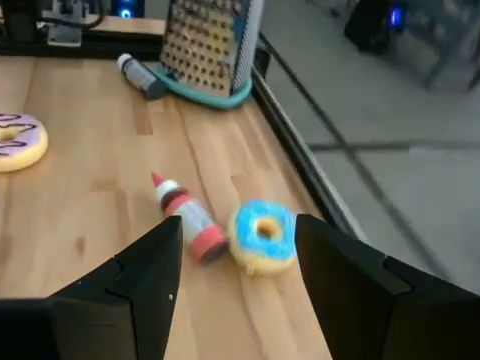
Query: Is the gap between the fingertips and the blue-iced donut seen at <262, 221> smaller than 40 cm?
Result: Yep
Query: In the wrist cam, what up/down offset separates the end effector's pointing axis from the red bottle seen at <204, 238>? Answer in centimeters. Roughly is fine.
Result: down by 10
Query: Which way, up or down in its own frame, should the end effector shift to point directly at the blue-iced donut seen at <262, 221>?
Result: down
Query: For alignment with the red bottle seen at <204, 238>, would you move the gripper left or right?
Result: left
